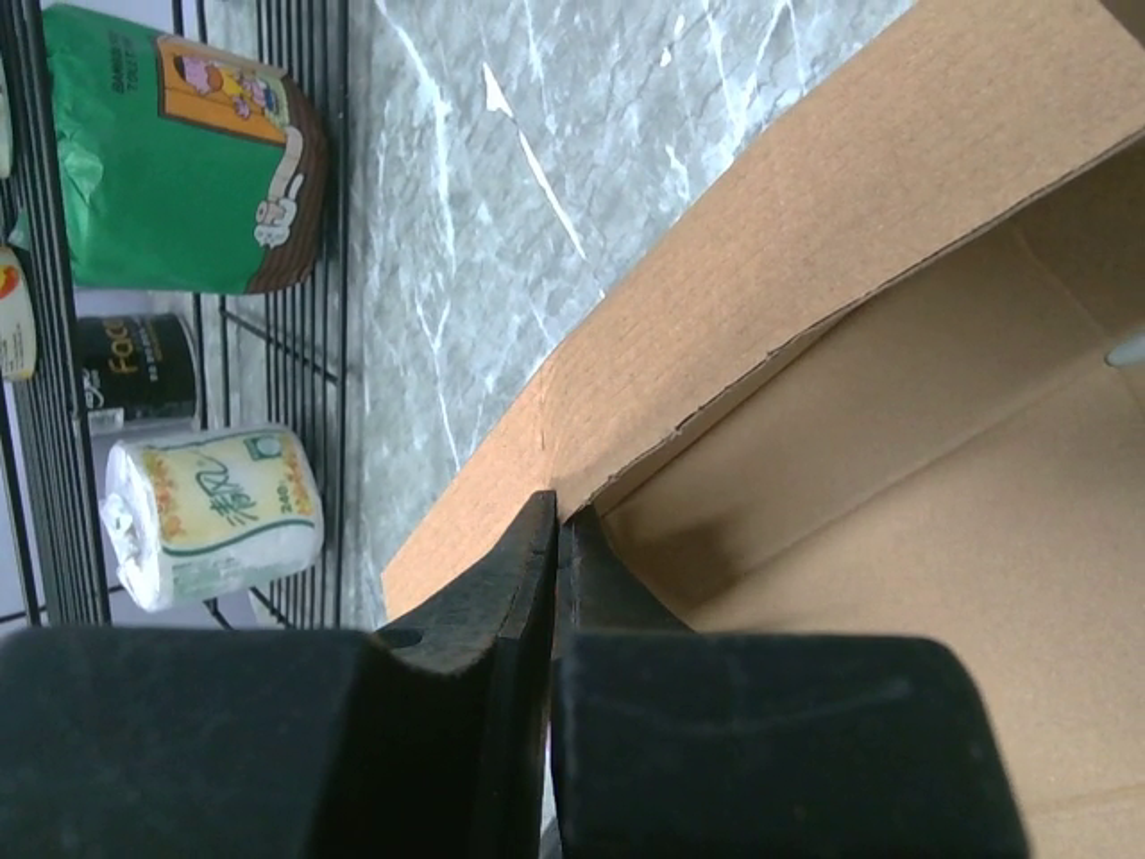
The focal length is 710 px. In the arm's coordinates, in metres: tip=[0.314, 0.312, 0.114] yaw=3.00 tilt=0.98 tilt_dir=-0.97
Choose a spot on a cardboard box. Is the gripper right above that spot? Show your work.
Cardboard box: at (848, 412)
Where the gripper would land: (786, 442)
Gap right in the picture: about 0.018 m
Gap up in the picture: about 0.012 m
Picture right, in the arm's axes = (cos(yaw), sin(yaw)) = (cos(3.00), sin(3.00)) = (-0.990, 0.141)
Picture up, in the arm's axes = (-sin(yaw), cos(yaw)) = (-0.141, -0.990)
Move = gap right * picture right + gap up * picture up = 0.018 * (-0.990, 0.141) + 0.012 * (-0.141, -0.990) = (-0.020, -0.009) m
Goal = tip + move = (0.314, 0.312) + (-0.020, -0.009) = (0.294, 0.303) m
Length of the move = sqrt((-0.020)^2 + (-0.009)^2) = 0.022 m
Lined up (within 0.02 m)? 0.022 >= 0.02, so no
